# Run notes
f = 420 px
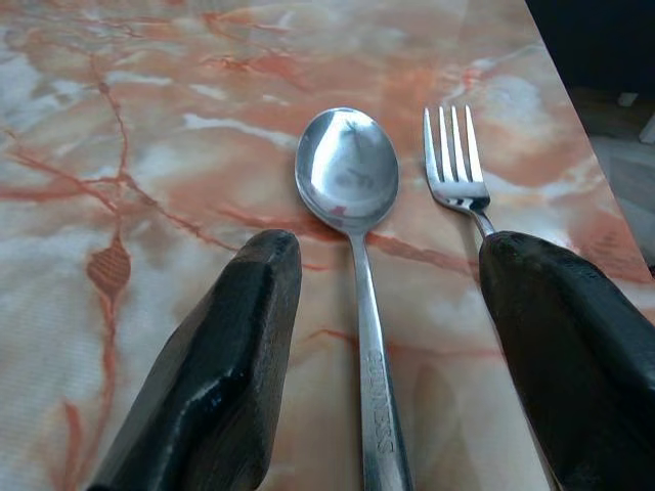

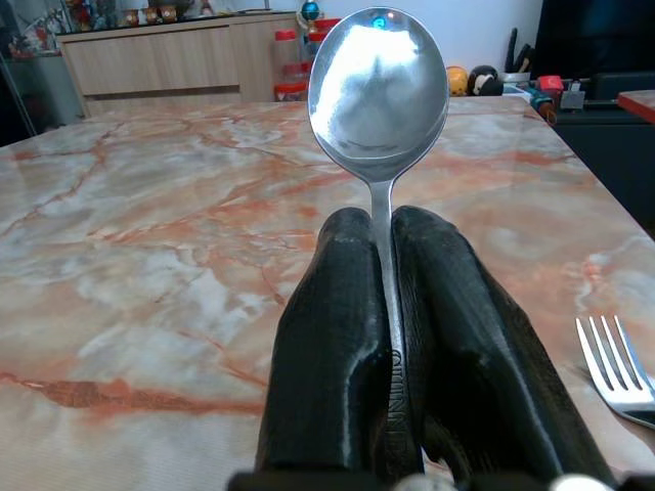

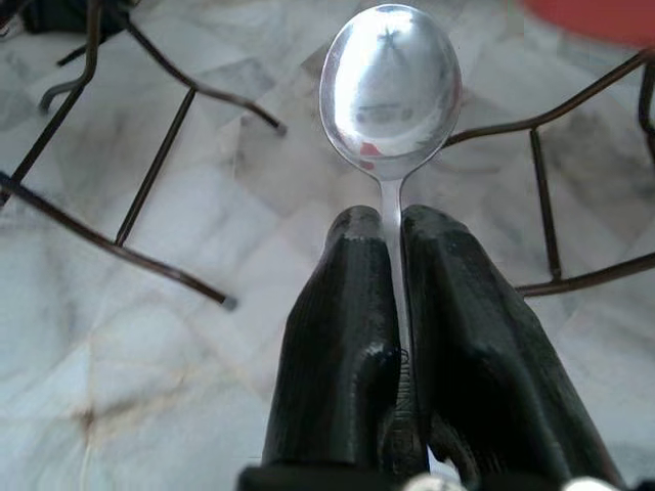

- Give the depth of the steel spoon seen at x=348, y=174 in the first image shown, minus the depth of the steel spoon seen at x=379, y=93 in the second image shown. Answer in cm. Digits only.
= 3.6
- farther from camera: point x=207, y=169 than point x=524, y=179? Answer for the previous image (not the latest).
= yes
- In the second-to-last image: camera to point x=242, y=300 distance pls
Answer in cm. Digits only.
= 27.8
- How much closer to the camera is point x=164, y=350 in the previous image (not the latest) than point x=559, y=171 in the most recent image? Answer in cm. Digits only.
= 75.2
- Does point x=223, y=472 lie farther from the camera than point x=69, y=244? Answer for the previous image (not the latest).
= no
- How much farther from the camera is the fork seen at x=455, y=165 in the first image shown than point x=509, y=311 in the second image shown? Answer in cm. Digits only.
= 11.5
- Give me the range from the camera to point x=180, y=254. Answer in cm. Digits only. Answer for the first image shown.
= 14.6
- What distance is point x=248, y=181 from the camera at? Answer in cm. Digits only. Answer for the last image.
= 98.1
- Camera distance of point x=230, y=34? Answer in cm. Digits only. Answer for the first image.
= 27.7
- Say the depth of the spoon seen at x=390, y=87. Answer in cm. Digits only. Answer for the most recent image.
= 11.8
